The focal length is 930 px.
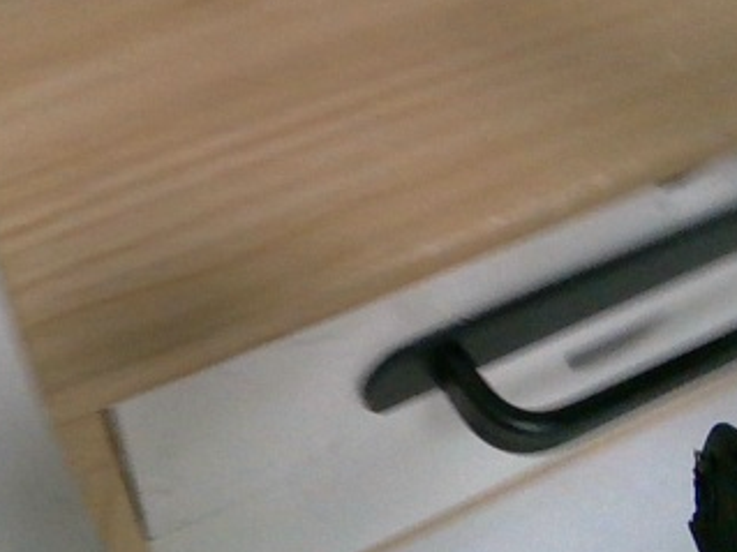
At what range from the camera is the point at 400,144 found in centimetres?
22.9

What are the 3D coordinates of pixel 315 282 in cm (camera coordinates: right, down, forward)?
(-1.2, 0.1, 20.1)

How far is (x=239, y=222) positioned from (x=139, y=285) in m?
0.028

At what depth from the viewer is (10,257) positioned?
0.198 m

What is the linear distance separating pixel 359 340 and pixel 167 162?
0.063 metres

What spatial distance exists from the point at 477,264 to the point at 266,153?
5.7 centimetres

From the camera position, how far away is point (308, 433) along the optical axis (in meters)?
0.249

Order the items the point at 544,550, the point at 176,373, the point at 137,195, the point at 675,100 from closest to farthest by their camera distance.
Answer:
the point at 176,373 < the point at 137,195 < the point at 675,100 < the point at 544,550

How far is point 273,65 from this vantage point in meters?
0.244

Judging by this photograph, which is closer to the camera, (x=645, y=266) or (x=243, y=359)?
(x=243, y=359)

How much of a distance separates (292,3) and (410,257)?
3.75 inches

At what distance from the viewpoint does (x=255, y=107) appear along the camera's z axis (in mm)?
233

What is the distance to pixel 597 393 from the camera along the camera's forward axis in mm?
252

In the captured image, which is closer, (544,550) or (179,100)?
(179,100)

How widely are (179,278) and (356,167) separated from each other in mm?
53

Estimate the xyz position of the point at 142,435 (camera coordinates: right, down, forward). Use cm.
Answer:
(-5.1, 3.6, 20.4)

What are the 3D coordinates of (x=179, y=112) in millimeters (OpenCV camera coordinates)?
(-48, -42, 230)

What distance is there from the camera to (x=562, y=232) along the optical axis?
0.235 meters

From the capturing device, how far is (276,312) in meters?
0.196

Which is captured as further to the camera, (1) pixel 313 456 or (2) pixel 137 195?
(1) pixel 313 456

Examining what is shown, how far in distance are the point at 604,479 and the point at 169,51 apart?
0.272m

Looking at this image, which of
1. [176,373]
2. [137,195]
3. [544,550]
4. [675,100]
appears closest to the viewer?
[176,373]

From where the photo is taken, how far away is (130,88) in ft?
0.768
